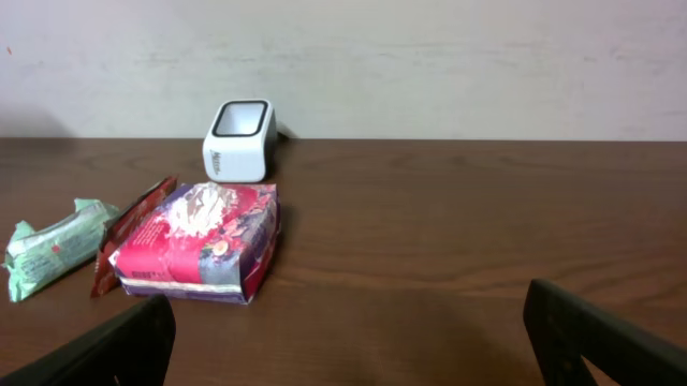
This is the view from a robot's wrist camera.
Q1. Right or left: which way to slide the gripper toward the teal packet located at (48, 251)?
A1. Left, as far as I can tell.

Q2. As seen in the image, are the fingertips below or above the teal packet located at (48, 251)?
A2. The fingertips appear below the teal packet located at (48, 251) in the image.

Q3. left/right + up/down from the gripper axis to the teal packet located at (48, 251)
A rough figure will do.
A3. The gripper should go 0.28 m left and 0.12 m down.

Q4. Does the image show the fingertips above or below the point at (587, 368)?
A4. The fingertips appear above the point at (587, 368) in the image.

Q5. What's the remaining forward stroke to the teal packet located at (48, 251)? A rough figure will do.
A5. Around 0.20 m forward.

